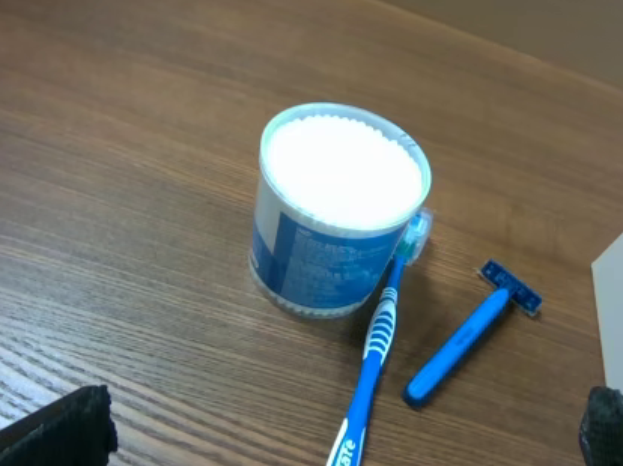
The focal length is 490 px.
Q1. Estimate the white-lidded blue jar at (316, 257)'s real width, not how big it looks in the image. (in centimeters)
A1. Somewhere near 7.0 cm.

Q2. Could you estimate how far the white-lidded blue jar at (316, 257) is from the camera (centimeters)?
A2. I'd say 22.3 cm.

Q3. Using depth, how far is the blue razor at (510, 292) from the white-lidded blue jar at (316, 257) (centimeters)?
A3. Around 13.7 cm, point to point.

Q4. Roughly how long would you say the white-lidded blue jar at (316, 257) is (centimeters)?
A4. I'd put the white-lidded blue jar at (316, 257) at 10.9 cm.

